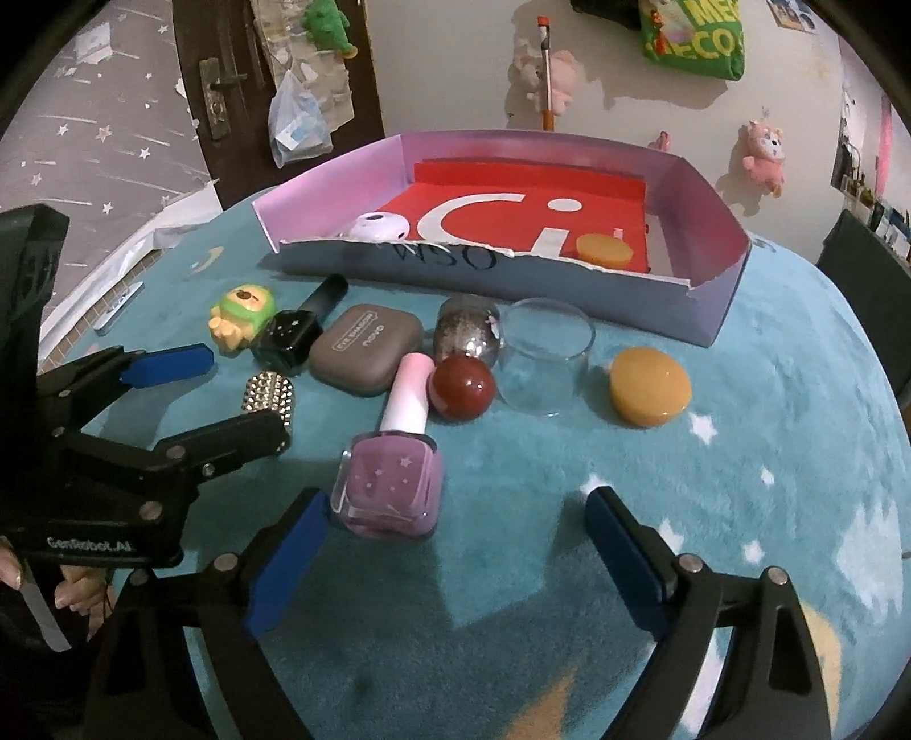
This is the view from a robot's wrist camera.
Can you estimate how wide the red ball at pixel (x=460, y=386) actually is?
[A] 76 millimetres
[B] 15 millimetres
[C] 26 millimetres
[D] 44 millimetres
C
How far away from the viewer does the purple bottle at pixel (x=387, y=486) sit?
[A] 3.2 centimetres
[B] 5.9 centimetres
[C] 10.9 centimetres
C
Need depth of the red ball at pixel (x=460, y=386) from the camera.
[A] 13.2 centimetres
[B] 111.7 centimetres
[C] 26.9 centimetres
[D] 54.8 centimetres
A
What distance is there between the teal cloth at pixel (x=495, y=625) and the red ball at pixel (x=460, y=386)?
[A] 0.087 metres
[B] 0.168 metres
A
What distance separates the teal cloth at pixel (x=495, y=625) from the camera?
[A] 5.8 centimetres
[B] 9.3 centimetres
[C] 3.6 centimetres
B
